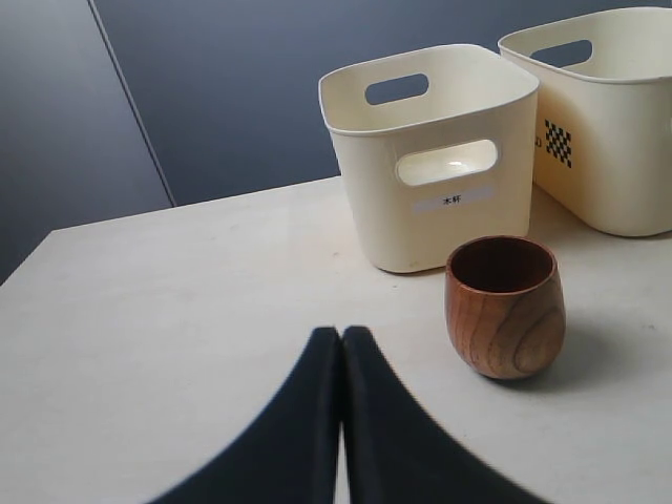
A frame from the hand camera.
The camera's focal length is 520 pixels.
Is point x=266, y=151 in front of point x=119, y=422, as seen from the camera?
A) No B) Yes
A
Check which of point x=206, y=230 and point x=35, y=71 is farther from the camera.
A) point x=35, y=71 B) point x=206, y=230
A
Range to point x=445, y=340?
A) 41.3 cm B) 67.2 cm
A
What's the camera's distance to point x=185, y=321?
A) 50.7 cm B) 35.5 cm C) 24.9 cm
A
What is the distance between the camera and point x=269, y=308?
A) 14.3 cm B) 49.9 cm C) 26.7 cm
B
